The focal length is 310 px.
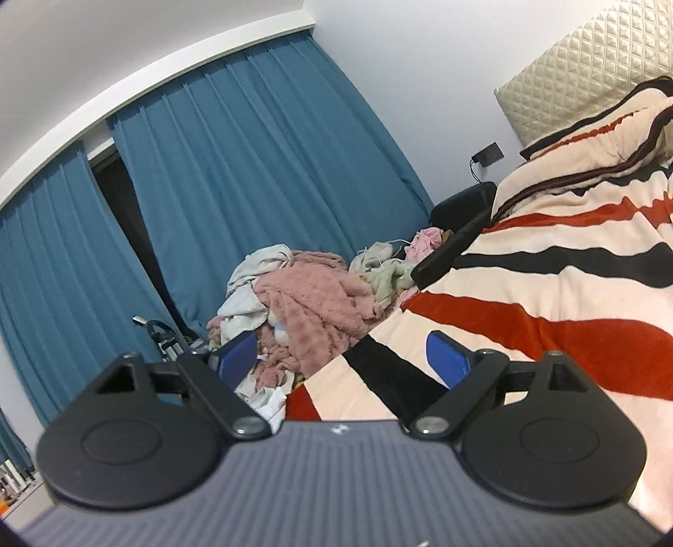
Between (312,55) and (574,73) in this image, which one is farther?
(312,55)

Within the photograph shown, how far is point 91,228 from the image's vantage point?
151.2 cm

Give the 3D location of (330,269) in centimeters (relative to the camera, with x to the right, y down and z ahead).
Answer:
(-5.1, 4.0, 143.8)

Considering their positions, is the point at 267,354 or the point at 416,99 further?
the point at 416,99

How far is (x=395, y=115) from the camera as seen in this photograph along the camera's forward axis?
1939 millimetres

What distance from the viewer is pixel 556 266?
513 mm

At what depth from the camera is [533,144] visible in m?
1.050

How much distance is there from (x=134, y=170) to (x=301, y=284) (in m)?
1.377

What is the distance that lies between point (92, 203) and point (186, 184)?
27.46 inches

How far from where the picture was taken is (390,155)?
6.929 feet

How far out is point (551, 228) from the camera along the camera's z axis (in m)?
0.670

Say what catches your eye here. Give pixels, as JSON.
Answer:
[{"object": "quilted cream headboard", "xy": [589, 71]}]

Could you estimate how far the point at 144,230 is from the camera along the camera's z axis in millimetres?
1670

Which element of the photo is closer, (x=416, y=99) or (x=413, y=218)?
(x=416, y=99)

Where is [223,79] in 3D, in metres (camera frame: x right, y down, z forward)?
(-0.849, -1.297, 1.847)

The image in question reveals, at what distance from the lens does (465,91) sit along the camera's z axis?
4.428ft

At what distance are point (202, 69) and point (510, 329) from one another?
2413mm

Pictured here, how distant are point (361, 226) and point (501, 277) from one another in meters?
1.412
